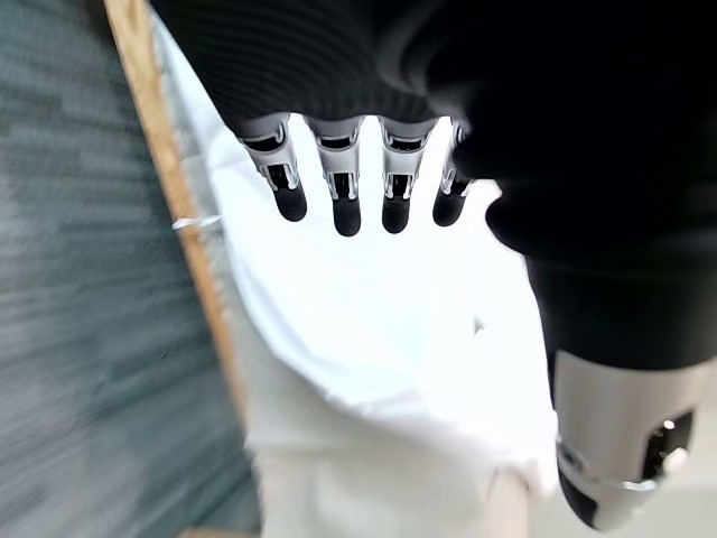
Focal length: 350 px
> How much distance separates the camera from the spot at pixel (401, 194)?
about 6.2 in
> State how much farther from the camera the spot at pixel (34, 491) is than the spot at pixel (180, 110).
about 4.6 in
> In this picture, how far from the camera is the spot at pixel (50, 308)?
about 19.9 in
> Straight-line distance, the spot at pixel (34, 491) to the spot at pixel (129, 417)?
about 5.5 in
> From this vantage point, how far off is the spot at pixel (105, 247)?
about 23.0 in
